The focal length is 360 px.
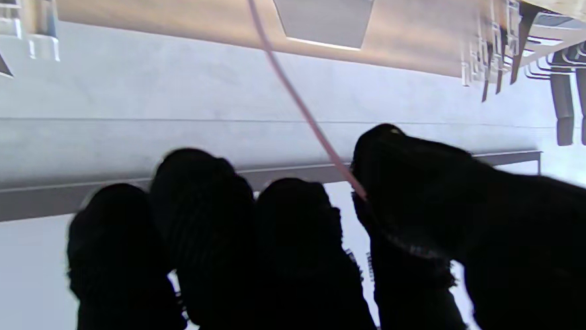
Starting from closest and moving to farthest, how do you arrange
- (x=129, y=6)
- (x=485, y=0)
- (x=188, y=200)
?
1. (x=188, y=200)
2. (x=129, y=6)
3. (x=485, y=0)

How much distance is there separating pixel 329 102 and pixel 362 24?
125mm

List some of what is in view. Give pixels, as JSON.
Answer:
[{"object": "pink cable", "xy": [299, 101]}]

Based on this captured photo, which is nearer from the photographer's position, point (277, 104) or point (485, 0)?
point (277, 104)

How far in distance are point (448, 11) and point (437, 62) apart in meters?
0.087

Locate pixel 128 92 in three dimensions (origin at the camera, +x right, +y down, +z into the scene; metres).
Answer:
(-0.162, -0.071, 0.390)

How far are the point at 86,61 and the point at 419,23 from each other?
465mm

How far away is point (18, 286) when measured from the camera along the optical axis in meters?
0.350

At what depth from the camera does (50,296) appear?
14.21 inches

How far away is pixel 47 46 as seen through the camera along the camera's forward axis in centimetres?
35.9

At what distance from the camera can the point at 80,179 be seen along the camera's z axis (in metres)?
0.372

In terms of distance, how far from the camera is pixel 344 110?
523mm

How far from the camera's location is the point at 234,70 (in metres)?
0.441

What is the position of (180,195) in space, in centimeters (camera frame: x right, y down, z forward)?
(-2.5, 0.7, 8.5)

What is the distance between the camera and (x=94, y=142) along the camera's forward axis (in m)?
0.377

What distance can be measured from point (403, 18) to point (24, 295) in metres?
0.580

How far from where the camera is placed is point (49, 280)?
361 mm

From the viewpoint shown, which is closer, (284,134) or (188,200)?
(188,200)
